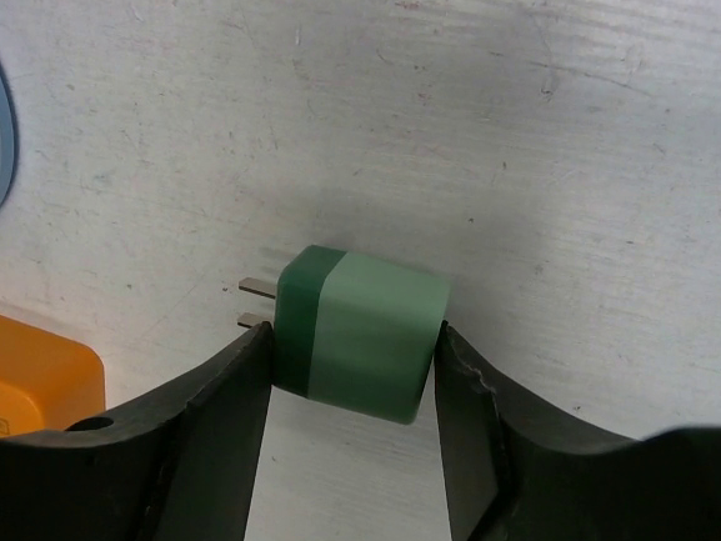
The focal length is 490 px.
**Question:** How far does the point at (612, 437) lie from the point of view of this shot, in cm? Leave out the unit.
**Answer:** 7.0

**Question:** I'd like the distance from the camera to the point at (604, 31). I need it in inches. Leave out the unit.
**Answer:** 4.5

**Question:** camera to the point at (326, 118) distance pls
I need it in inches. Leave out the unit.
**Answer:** 5.4

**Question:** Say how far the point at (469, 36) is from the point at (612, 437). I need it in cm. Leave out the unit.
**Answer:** 9.8

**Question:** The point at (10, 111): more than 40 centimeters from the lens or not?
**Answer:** No.

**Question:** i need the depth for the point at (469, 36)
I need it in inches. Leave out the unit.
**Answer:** 4.8

